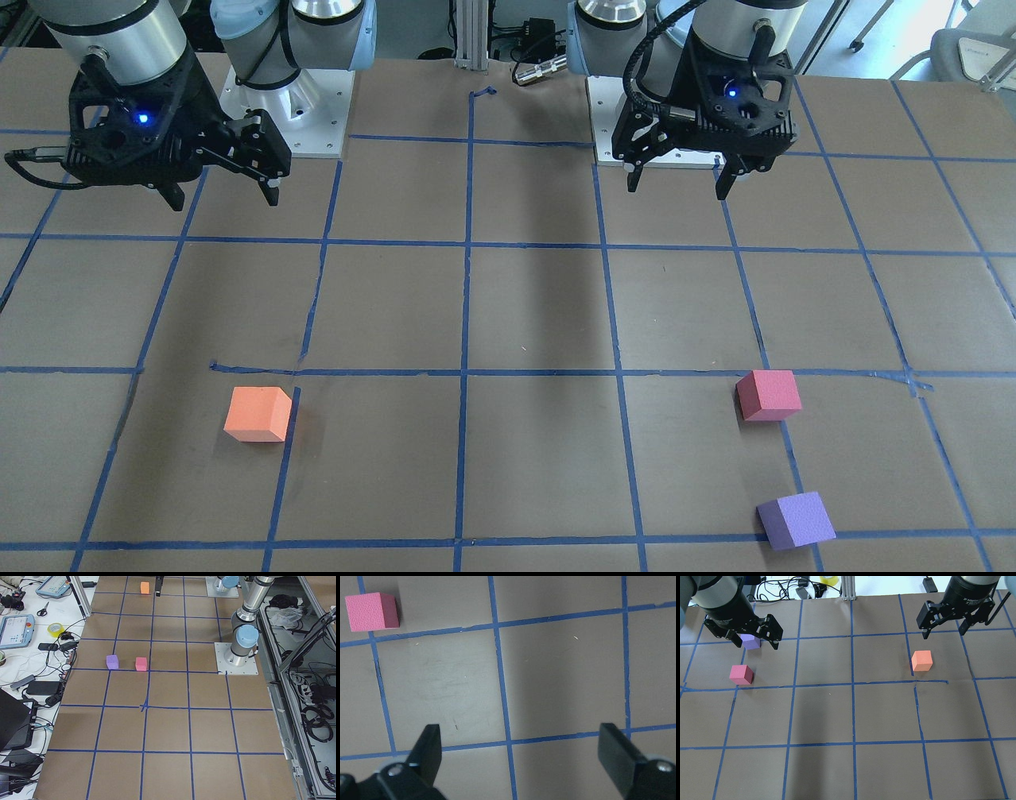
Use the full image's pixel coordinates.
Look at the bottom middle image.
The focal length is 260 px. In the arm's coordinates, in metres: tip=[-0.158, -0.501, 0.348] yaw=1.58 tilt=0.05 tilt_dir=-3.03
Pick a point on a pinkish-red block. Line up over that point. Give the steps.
Pinkish-red block: at (371, 612)
Where the gripper would land: (511, 656)
Error right in the picture: about -0.235 m
Error up in the picture: about 0.086 m
Picture right, in the arm's axes = (cos(yaw), sin(yaw)) = (cos(1.58), sin(1.58)) = (-0.009, 1.000)
Picture up, in the arm's axes = (-sin(yaw), cos(yaw)) = (-1.000, -0.009)
Move = error right * picture right + error up * picture up = -0.235 * (-0.009, 1.000) + 0.086 * (-1.000, -0.009) = (-0.084, -0.236) m
New position = tip + move = (-0.158, -0.501) + (-0.084, -0.236) = (-0.242, -0.737) m
Distance to move = sqrt((-0.084)^2 + (-0.236)^2) = 0.251 m
Already lined up (within 0.02 m)? 0.251 >= 0.02, so no
